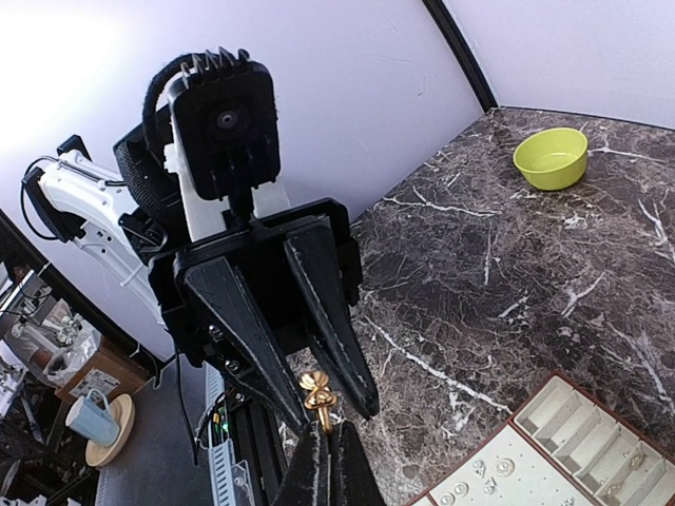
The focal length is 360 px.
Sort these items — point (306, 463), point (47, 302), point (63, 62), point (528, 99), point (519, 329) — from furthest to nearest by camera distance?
1. point (47, 302)
2. point (528, 99)
3. point (63, 62)
4. point (519, 329)
5. point (306, 463)

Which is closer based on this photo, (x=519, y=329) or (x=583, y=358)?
(x=583, y=358)

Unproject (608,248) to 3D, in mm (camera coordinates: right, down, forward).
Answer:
(312, -6, 319)

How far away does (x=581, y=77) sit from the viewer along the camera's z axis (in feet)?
1.55

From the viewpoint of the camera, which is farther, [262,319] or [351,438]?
[262,319]

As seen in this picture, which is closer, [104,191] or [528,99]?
[104,191]

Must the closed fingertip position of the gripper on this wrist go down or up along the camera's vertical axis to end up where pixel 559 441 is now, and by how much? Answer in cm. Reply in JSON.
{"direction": "down", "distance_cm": 9.3}

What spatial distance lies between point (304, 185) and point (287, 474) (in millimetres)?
678

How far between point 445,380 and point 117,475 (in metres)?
0.65

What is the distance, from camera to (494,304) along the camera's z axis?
0.38 m

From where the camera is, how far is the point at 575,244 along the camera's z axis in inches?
13.95

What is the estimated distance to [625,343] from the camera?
24.2 centimetres

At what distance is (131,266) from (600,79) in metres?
0.78

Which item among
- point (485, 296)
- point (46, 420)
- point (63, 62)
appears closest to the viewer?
point (485, 296)

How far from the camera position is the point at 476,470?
237 millimetres

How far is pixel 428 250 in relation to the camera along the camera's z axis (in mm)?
520

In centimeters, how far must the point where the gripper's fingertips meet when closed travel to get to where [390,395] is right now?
30.8

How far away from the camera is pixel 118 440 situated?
0.59 metres

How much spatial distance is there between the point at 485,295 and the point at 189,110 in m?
0.38

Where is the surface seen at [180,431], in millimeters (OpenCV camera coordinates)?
(-255, 310, 543)

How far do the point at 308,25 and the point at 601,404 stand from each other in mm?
734

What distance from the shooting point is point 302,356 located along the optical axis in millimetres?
514

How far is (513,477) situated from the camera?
0.708 feet

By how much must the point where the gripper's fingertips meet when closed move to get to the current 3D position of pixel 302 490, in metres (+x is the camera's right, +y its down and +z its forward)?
(-0.005, -0.005, -0.032)

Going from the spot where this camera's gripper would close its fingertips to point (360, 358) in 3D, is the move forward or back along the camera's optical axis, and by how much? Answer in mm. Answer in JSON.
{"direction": "forward", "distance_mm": 21}

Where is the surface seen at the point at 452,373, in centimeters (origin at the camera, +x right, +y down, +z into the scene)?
(13.1, 12.5, 34.8)

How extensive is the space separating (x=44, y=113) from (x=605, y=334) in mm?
906
